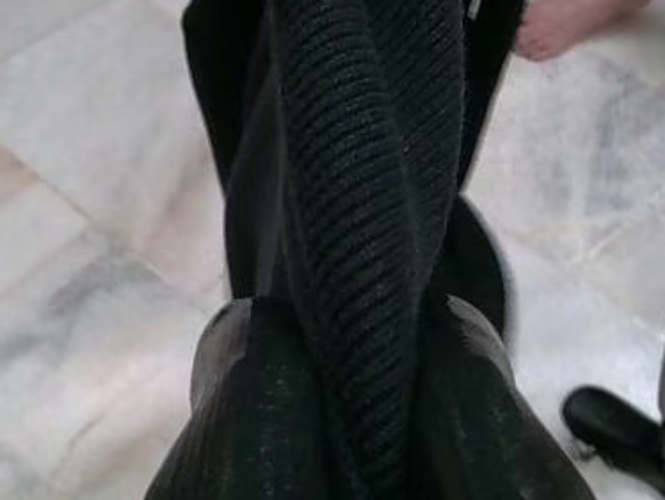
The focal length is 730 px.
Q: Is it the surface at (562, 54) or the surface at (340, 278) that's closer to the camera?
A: the surface at (340, 278)
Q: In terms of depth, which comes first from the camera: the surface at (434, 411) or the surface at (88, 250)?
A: the surface at (434, 411)
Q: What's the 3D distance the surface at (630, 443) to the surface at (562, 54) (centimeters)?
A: roughly 54.1 cm
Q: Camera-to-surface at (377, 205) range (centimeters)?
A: roughly 6.9 cm
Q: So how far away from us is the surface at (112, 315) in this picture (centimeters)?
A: roughly 86.8 cm
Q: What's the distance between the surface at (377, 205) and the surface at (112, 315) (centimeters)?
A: roughly 84.9 cm
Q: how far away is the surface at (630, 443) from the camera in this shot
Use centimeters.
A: roughly 75.9 cm
